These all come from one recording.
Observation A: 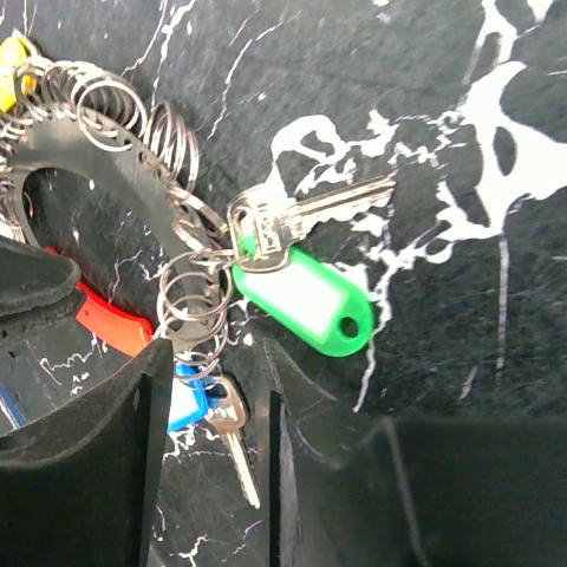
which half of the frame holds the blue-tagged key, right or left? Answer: left
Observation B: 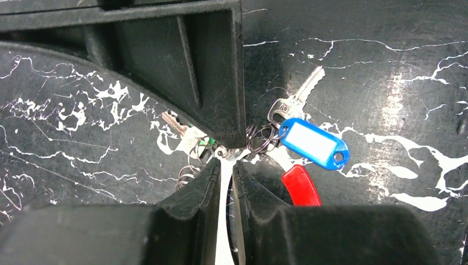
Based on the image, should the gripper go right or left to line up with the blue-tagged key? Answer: right
